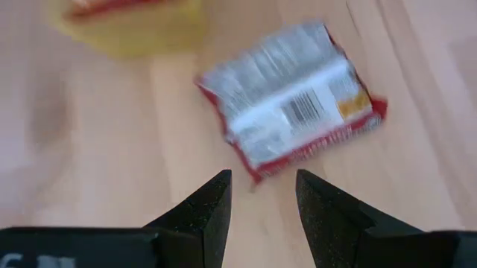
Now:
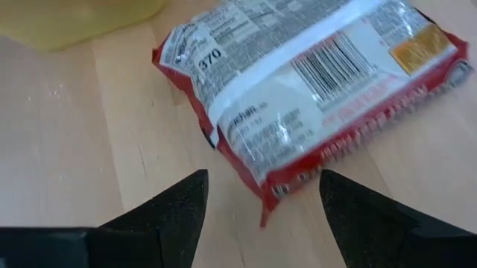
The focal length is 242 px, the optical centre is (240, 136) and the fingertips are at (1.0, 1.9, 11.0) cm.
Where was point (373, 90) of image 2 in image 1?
[322, 125]
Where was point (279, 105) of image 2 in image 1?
[269, 126]
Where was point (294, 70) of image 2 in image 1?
[280, 107]
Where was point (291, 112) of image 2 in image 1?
[275, 132]
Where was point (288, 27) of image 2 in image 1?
[282, 80]
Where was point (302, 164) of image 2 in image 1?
[277, 162]
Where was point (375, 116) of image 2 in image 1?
[321, 140]
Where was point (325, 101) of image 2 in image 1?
[295, 128]
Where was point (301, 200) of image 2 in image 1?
[276, 181]
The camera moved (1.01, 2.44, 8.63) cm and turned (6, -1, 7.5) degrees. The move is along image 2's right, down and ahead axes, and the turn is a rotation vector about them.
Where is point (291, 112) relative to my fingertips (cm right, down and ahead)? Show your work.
In image 1: (275, 132)
Lens distortion: small
Corrected for the turn = (275, 132) rotated by (-6, 1, -7.5) degrees = (280, 153)
Parallax in y = 153 - 112 = 41 px
Pixels from centre = 153 - 136 = 17 px
Depth = (focal length * move down - pixels from centre * move ahead) / parallax = (242 * 2.44 - 17 * 8.63) / 41 = (590.48 - 146.71) / 41 = 443.77 / 41 = 10.8 cm
Right of the camera = (x - centre x) * depth / focal length = (291 - 240) * 10.8 / 242 = 2.3 cm
Down from the camera = (y - centre y) * depth / focal length = (112 - 136) * 10.8 / 242 = -1.1 cm
Offset = (right, down, depth) - fingertips = (2.3, -1.1, 10.8) - (1.0, 1.9, 11.0) = (1.3, -3.0, -0.2) cm
Between the fingers? no
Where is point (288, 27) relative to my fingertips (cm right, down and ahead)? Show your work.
In image 1: (282, 80)
Lens distortion: small
Corrected for the turn = (282, 80) rotated by (-6, 1, -7.5) degrees = (280, 101)
Parallax in y = 101 - 27 = 74 px
Pixels from centre = 101 - 136 = -35 px
Depth = (focal length * move down - pixels from centre * move ahead) / parallax = (242 * 2.44 - (-35) * 8.63) / 74 = (590.48 - (-302.05)) / 74 = 892.53 / 74 = 12.1 cm
Right of the camera = (x - centre x) * depth / focal length = (288 - 240) * 12.1 / 242 = 2.4 cm
Down from the camera = (y - centre y) * depth / focal length = (27 - 136) * 12.1 / 242 = -5.4 cm
Offset = (right, down, depth) - fingertips = (2.4, -5.4, 12.1) - (1.0, 1.9, 11.0) = (1.4, -7.3, 1.1) cm
Between the fingers? no
